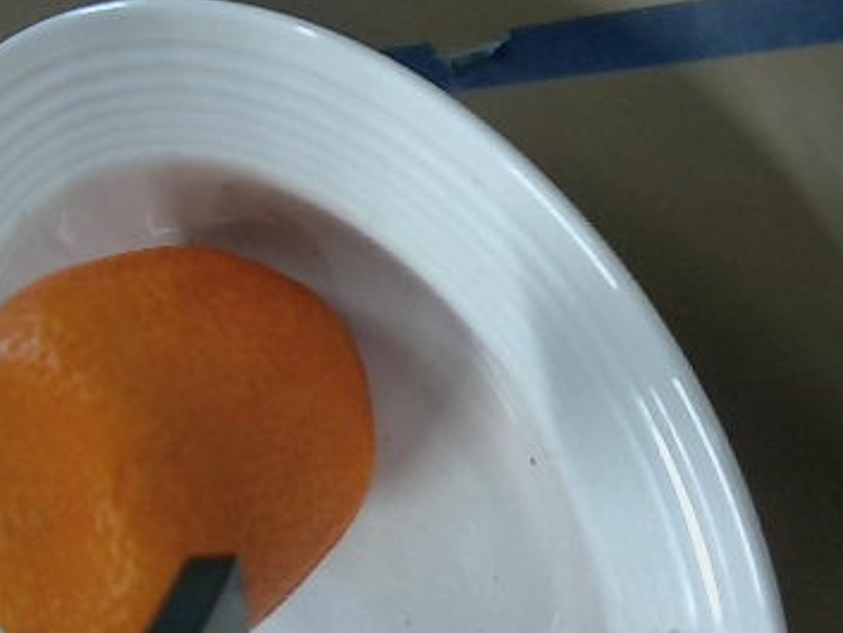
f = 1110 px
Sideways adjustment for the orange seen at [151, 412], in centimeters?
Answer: left: 6.6 centimeters
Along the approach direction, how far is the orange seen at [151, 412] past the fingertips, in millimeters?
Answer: roughly 17 millimeters
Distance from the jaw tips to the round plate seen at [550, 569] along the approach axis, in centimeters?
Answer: roughly 4.2 centimeters
